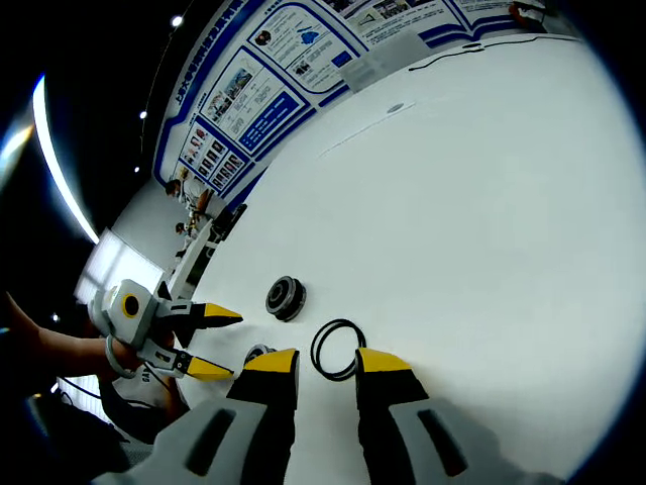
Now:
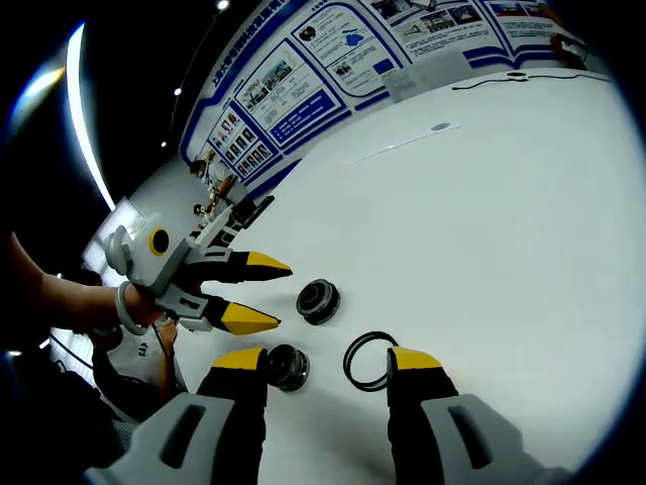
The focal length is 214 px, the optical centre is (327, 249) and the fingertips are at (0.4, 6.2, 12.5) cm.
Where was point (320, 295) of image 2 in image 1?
[284, 291]
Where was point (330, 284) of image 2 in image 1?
[294, 280]
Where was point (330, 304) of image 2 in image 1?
[295, 299]
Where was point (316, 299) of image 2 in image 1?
[281, 296]
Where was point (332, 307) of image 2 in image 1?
[298, 302]
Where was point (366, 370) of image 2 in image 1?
[334, 360]
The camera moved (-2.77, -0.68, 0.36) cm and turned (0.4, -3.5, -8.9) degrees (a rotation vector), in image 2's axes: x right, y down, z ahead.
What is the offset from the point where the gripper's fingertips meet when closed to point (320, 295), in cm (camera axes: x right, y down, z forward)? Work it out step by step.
Same point in image 1: (284, 291)
Lens distortion: small
With the camera's turn undone = (284, 291) rotated by (-0.4, 3.5, 8.9) degrees = (291, 286)
Shift in x = 291 - 320 = -29 px
Pixels from centre = 291 - 327 = -36 px
Depth = (focal length × move right - pixels from centre × move ahead) / shift = (214 × (-2.77) - (-36) × 0.36) / (-29) = (-592.78 - (-12.96)) / (-29) = -579.82 / (-29) = 20.0 cm
Right of the camera = (x - centre x) × depth / focal length = (320 - 327) × 20.0 / 214 = -0.7 cm
Down from the camera = (y - centre y) × depth / focal length = (295 - 249) × 20.0 / 214 = 4.3 cm
Offset = (right, down, depth) - fingertips = (-0.7, 4.3, 20.0) - (0.4, 6.2, 12.5) = (-1.1, -1.9, 7.5) cm
Between the fingers? no
